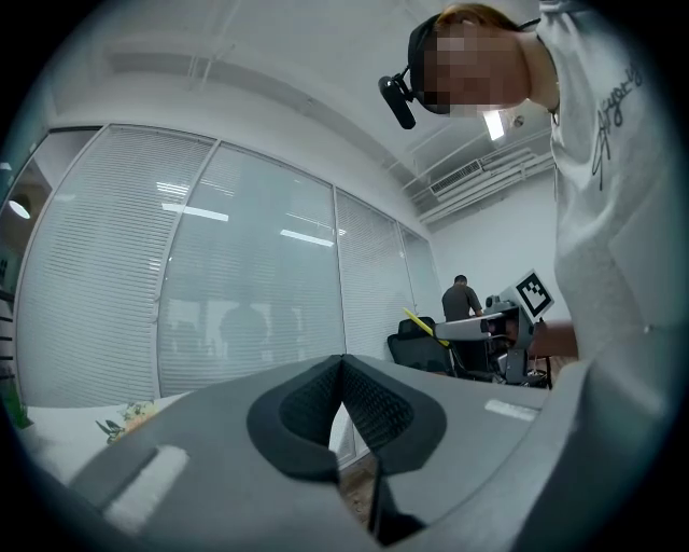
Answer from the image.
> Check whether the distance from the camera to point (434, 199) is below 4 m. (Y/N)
Y
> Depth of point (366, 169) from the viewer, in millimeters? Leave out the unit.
2068
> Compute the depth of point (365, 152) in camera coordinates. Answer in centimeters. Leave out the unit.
223.9
